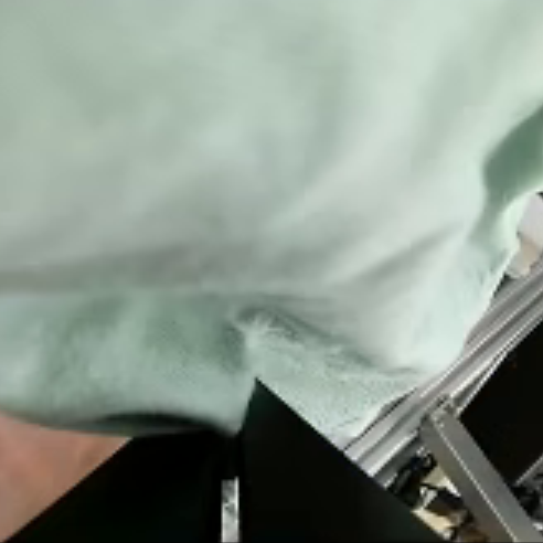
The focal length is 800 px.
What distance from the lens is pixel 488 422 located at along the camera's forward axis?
26.83 inches

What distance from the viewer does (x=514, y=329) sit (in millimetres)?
627

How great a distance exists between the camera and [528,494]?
686 mm

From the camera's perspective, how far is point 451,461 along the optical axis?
0.508 metres

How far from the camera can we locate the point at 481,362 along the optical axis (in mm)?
592

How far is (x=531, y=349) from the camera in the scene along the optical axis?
25.58 inches

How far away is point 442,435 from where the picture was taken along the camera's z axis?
1.690 ft

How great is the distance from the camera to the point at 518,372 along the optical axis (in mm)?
653
